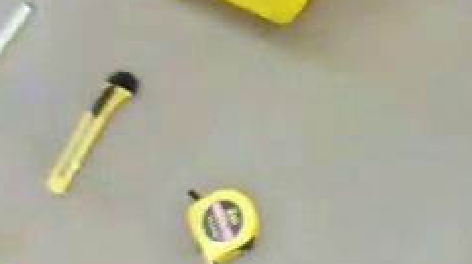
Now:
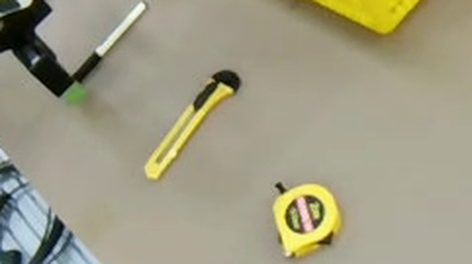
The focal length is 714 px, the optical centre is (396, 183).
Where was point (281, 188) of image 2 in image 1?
[194, 195]
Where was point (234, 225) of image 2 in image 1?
[148, 236]
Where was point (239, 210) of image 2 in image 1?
[153, 219]
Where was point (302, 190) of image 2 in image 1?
[217, 196]
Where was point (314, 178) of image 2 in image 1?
[228, 183]
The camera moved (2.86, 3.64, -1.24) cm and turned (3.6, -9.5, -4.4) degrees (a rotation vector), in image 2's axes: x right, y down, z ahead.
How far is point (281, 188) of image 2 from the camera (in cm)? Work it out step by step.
Match in image 1: (194, 195)
Lens distortion: too large to triangulate
Estimated depth: about 68.0 cm
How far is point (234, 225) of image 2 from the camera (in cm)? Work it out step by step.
Match in image 1: (148, 236)
Lens distortion: too large to triangulate
Estimated depth: about 68.1 cm
